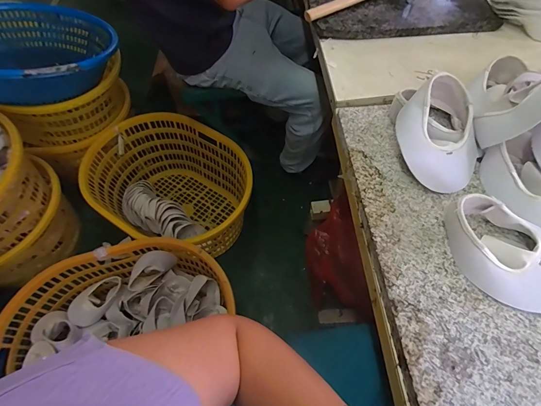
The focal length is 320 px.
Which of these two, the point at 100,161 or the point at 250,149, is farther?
the point at 250,149

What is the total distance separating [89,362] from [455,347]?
1.152 ft

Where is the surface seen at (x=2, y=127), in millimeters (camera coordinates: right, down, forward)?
(-762, -215, 898)

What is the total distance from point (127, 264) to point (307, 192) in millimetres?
762

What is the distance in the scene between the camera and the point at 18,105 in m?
0.931

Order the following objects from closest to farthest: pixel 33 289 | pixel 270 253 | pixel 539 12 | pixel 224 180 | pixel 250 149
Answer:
pixel 539 12 → pixel 33 289 → pixel 270 253 → pixel 224 180 → pixel 250 149

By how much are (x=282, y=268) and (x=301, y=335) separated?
19.84 inches

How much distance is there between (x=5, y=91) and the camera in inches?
33.57

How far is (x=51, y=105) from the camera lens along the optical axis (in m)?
0.957

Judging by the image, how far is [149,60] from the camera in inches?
54.86

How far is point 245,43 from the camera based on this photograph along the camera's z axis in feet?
2.944

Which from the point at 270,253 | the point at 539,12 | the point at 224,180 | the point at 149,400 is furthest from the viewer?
the point at 224,180

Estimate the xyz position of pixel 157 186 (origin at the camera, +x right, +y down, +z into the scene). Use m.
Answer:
(-0.495, -0.071, 1.384)

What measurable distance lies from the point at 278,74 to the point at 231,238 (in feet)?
2.017

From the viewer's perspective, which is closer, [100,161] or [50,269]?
[50,269]

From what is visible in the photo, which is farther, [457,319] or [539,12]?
[539,12]

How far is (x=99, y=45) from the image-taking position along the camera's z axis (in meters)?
1.123

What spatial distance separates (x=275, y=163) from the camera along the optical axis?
61.12 inches

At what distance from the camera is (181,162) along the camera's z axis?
1421 millimetres

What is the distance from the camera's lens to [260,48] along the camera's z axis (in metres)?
0.908

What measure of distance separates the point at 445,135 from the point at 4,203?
1.075 m

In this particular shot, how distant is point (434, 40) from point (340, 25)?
0.637 feet

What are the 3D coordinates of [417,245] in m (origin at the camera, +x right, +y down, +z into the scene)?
(0.190, 0.054, 0.407)
